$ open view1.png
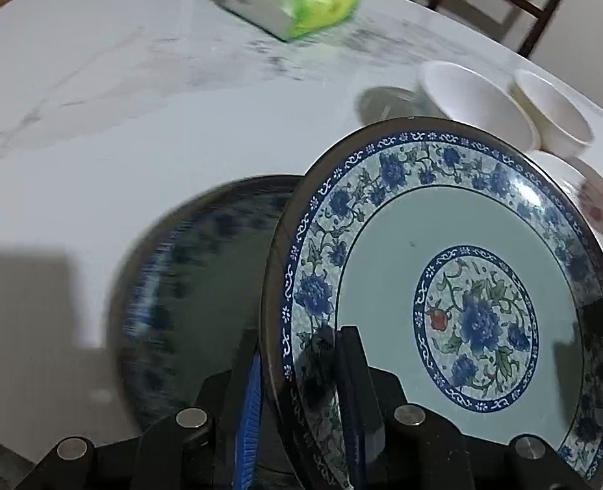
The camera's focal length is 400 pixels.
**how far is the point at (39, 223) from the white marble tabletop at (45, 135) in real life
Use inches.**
3.2

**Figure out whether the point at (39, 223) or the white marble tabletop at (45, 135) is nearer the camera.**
point at (39, 223)

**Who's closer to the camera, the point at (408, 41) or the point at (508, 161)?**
point at (508, 161)

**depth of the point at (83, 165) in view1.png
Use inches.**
9.3

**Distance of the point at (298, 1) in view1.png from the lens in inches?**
13.4

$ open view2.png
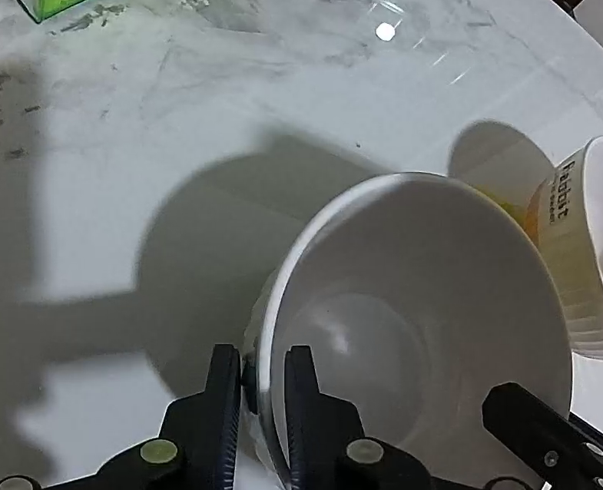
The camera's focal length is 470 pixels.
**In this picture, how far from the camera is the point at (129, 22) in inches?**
7.2

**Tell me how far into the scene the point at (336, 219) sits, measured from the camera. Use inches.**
5.2

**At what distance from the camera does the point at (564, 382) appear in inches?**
5.6

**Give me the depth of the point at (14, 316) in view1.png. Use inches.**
6.9

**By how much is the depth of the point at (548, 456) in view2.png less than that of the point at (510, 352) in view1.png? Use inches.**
1.4

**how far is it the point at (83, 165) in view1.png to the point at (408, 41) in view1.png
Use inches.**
16.4

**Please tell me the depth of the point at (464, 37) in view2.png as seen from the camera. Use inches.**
11.0

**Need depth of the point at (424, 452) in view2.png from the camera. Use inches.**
6.4

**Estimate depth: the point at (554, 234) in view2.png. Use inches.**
7.4

